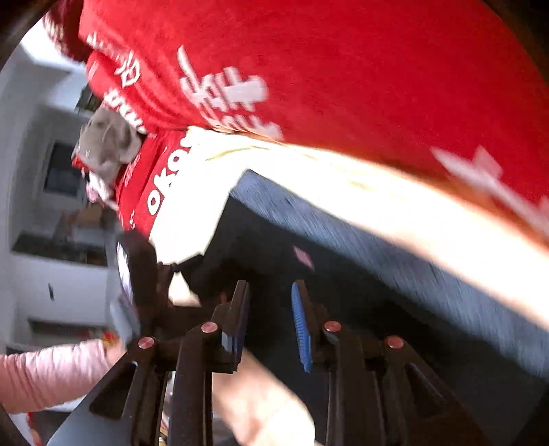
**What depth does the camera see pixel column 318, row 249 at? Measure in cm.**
It's 22.5 cm away.

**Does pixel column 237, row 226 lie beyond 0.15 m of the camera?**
Yes.

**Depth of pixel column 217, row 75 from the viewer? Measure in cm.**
I'd estimate 20.1 cm.

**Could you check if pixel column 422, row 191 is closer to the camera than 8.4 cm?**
No.

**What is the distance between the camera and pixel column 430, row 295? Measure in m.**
That's 0.145 m.

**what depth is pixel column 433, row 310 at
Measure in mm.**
Around 138 mm.

